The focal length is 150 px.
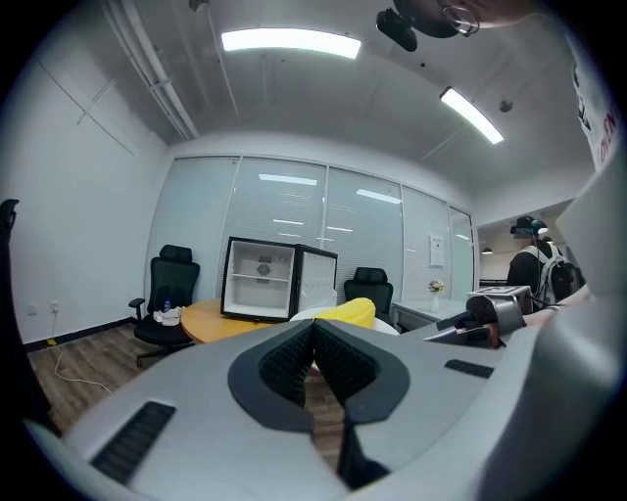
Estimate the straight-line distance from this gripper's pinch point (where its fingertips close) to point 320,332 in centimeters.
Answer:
1.7

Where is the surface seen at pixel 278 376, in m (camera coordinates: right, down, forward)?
(-0.019, 0.070, 0.065)

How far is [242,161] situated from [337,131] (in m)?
1.407

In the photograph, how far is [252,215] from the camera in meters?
1.481

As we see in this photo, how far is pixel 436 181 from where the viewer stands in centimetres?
203.5

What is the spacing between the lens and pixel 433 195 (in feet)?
6.436

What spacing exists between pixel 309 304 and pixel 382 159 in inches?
86.75

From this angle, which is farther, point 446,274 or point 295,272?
point 446,274

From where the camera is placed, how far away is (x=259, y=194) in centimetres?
152.5

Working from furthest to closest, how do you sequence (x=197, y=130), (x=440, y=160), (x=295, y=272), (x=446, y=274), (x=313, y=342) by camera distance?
(x=440, y=160), (x=446, y=274), (x=197, y=130), (x=295, y=272), (x=313, y=342)

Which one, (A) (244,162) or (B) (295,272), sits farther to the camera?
(A) (244,162)

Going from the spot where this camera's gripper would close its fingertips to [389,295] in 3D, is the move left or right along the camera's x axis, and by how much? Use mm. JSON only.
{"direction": "right", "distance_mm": 769}

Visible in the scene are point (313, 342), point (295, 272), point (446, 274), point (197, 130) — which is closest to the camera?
point (313, 342)

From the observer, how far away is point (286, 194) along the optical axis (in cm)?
157.4

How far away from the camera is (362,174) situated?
1.776 meters

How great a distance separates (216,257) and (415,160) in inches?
127.51

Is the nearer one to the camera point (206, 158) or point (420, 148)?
point (206, 158)

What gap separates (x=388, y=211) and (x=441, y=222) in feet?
3.667

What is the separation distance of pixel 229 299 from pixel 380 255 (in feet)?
5.201

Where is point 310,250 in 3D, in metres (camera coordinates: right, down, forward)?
(-0.018, 0.014, 0.876)

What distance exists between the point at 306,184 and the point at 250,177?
0.655 metres

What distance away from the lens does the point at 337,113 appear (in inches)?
73.37

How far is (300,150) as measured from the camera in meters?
1.679

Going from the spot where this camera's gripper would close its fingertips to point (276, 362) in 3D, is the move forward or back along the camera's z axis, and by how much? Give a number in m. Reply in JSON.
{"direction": "back", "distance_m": 0.044}

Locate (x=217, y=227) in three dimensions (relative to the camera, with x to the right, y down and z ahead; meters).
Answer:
(-1.020, -0.226, 1.402)

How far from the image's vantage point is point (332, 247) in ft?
5.186

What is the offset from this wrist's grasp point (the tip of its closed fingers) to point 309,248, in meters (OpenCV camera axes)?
(-0.032, -0.057, 0.760)
